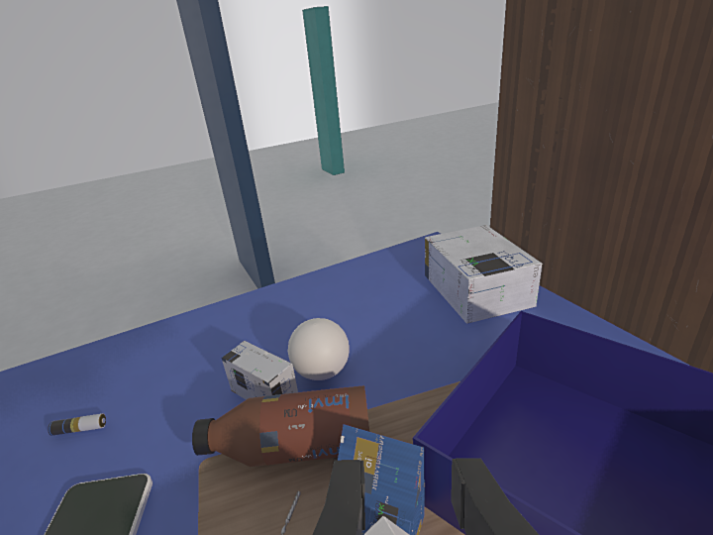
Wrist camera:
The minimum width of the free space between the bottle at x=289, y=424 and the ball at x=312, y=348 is 38 millimetres.
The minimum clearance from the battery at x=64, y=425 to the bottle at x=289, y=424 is 123 millimetres.
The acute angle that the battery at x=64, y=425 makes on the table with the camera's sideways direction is 7°.
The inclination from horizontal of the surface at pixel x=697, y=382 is 90°.
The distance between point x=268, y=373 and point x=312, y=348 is 49 millimetres.
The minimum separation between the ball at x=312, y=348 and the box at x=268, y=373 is 11 millimetres.
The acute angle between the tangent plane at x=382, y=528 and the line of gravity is 65°.
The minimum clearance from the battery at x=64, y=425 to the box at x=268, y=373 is 126 millimetres.
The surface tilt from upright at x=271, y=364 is 90°.
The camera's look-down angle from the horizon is 29°.
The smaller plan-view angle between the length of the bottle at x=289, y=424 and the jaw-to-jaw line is 3°.
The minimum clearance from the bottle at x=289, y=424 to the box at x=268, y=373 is 9 millimetres.
